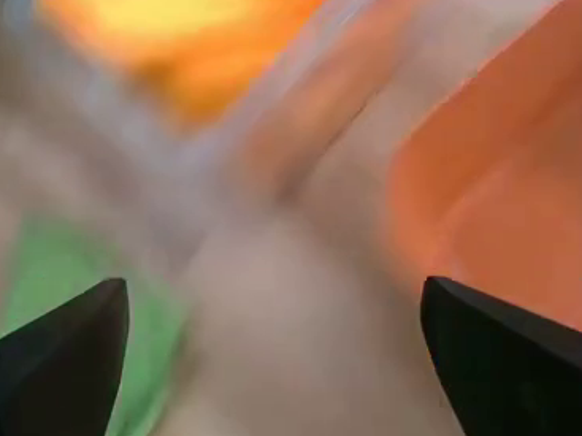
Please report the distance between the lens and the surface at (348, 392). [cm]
33.2
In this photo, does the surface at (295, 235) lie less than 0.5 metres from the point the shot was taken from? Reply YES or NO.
YES
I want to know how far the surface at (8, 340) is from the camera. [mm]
72
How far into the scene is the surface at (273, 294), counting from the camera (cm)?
35.9
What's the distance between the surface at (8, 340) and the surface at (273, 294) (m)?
0.291
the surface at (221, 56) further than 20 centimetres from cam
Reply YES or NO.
YES
